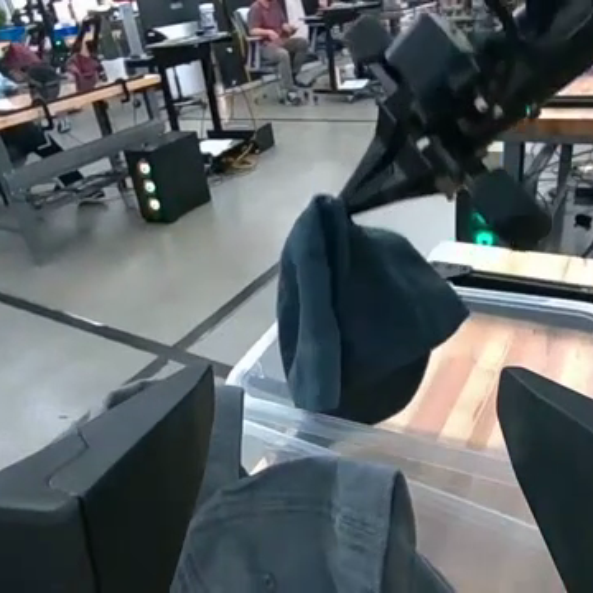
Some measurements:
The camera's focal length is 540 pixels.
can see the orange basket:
No
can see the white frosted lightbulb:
No
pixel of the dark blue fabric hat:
(x=354, y=313)
